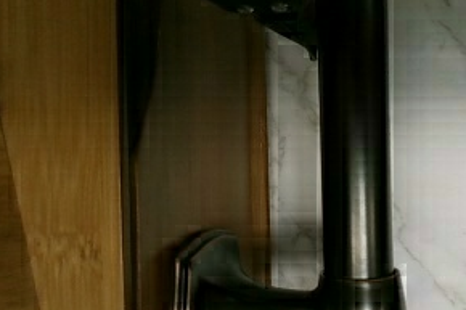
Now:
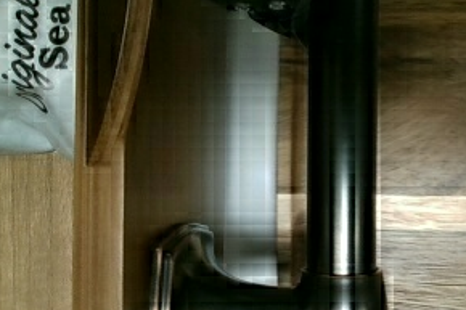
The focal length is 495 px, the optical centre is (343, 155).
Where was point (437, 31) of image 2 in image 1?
out of view
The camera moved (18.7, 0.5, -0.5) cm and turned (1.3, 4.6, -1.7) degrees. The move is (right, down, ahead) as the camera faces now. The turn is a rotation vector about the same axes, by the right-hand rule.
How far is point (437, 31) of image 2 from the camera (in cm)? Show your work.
In image 1: out of view, so can't triangulate
Estimated depth ≈ 21.1 cm
